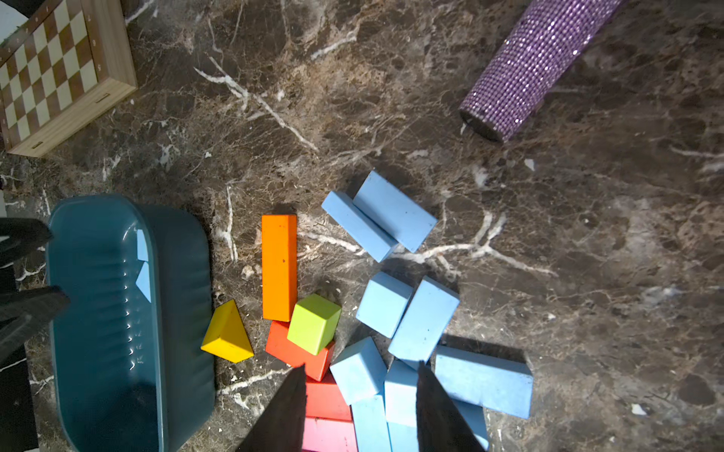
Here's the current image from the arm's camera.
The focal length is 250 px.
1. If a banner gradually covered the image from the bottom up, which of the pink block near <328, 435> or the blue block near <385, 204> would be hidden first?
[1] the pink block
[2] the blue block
[1] the pink block
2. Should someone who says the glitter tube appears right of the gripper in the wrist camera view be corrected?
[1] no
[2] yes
[1] no
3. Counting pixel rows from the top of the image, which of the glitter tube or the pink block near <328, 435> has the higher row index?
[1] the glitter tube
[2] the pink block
[2] the pink block
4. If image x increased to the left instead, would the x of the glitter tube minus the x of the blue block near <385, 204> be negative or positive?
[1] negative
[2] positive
[1] negative
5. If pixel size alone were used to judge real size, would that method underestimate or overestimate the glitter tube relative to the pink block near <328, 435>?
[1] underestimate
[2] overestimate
[2] overestimate
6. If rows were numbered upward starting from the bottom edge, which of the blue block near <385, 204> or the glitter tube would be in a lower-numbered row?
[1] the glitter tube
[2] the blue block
[2] the blue block
